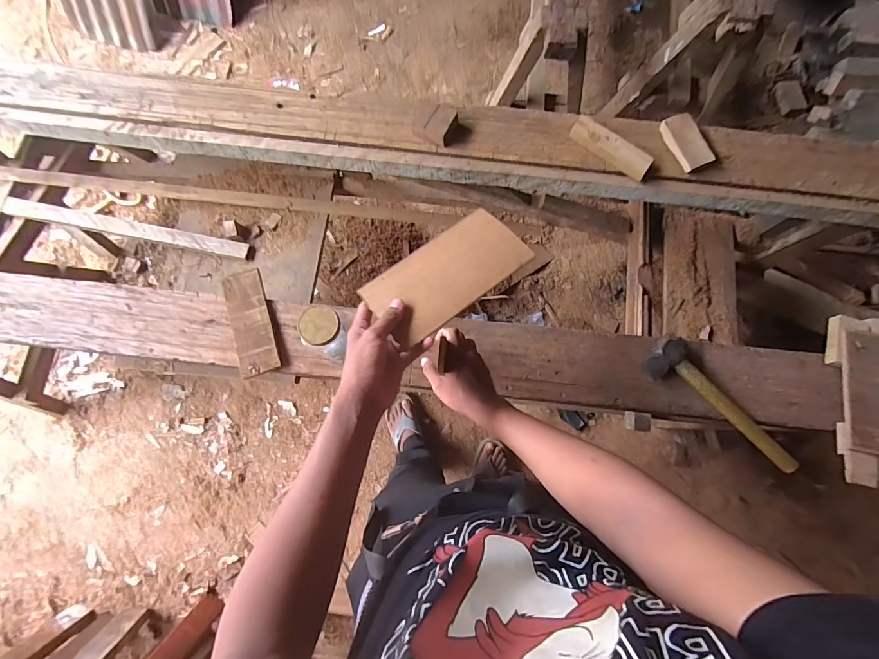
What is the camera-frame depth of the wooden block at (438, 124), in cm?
83.5
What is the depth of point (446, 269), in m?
0.517
